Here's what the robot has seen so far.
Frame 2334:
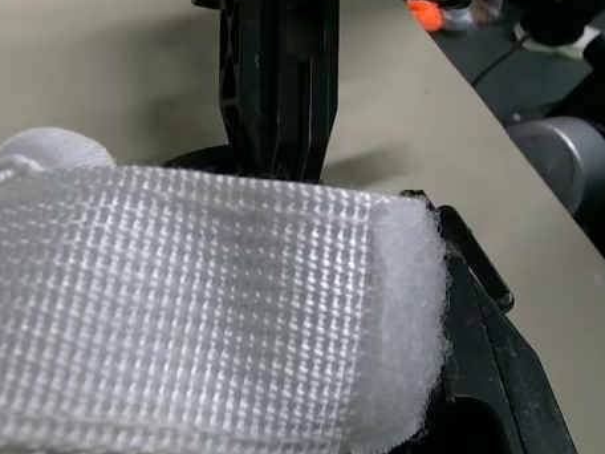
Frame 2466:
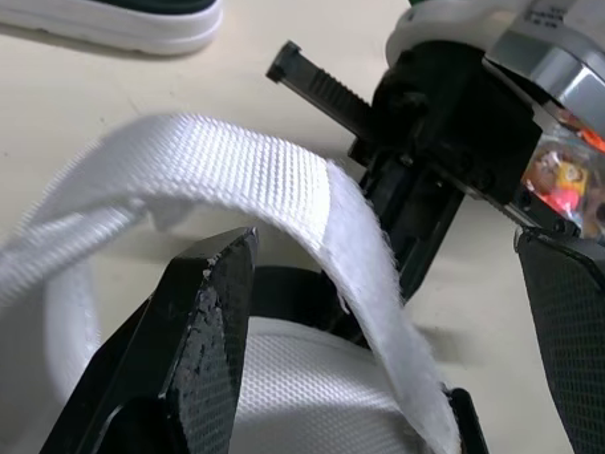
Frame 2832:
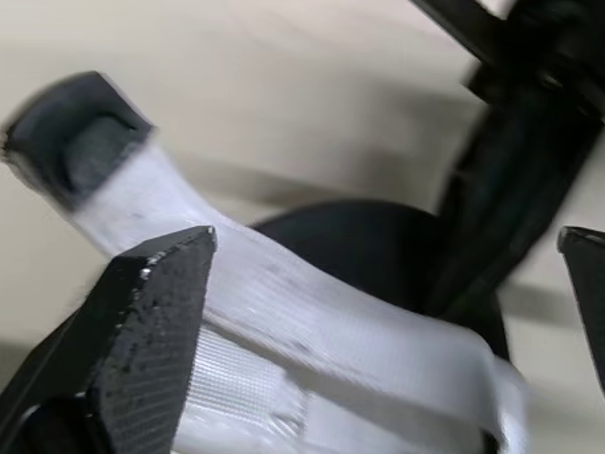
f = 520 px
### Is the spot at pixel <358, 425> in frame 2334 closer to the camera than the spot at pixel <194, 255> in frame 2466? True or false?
True.

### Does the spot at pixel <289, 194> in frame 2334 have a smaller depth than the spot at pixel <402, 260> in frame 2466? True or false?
True.

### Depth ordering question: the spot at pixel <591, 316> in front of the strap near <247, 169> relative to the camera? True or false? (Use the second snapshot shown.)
True.

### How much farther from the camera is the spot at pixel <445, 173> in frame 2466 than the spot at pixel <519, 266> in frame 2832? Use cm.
2.8 cm.

